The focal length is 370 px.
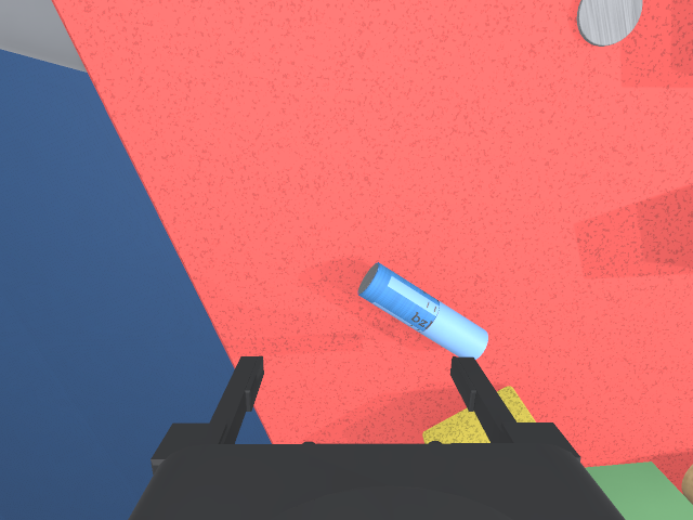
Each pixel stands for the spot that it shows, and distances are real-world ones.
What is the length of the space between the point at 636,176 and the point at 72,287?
1262 mm

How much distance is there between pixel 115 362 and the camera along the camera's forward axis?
43.75 inches

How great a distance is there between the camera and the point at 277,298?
7.39 inches

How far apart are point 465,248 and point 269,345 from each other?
112mm

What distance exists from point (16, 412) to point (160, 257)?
29.31 inches

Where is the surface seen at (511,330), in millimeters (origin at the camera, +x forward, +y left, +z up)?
(192, -86, -37)

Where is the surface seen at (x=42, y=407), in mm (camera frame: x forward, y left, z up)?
(1164, 959, -467)

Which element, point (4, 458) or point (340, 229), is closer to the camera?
point (340, 229)

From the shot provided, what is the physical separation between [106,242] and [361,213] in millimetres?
1054

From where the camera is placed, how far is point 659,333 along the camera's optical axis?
0.192m

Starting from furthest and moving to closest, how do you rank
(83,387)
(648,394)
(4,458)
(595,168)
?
1. (4,458)
2. (83,387)
3. (648,394)
4. (595,168)

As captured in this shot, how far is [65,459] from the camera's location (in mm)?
1226

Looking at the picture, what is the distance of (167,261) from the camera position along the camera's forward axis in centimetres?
101.3

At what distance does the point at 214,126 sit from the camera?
0.163 metres

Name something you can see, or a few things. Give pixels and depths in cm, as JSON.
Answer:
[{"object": "coin", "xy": [607, 20], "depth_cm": 14.8}, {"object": "battery", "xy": [422, 312], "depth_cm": 17.0}]

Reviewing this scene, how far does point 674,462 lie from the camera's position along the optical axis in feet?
0.711

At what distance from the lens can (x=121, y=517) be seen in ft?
4.268

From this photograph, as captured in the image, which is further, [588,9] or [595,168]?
[595,168]
